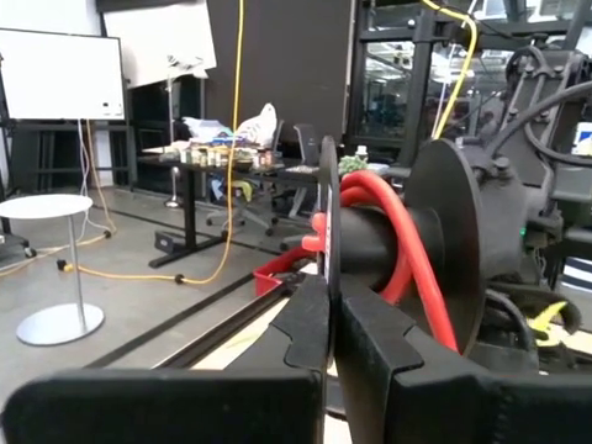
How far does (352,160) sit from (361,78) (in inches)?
67.33

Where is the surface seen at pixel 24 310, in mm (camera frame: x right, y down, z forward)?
(-1570, 509, 2239)

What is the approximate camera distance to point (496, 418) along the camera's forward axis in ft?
0.114

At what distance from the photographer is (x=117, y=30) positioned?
14.508 ft

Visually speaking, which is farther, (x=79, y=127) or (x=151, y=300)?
(x=79, y=127)

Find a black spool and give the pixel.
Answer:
(449, 248)

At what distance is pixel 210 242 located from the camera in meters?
3.485

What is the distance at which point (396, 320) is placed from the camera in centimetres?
7.5

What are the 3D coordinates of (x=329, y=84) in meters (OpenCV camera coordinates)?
(0.288, -1.176, 3.432)

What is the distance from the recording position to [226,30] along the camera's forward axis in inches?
143.85

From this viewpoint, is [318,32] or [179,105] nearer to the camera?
[318,32]

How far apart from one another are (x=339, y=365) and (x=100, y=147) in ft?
18.613

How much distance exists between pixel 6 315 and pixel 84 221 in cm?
191.8

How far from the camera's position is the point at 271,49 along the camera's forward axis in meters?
3.516

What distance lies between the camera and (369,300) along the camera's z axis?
0.085 meters

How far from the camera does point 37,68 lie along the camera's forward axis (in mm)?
3612

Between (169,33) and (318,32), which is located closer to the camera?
(318,32)

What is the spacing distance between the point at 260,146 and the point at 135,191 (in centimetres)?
325.7
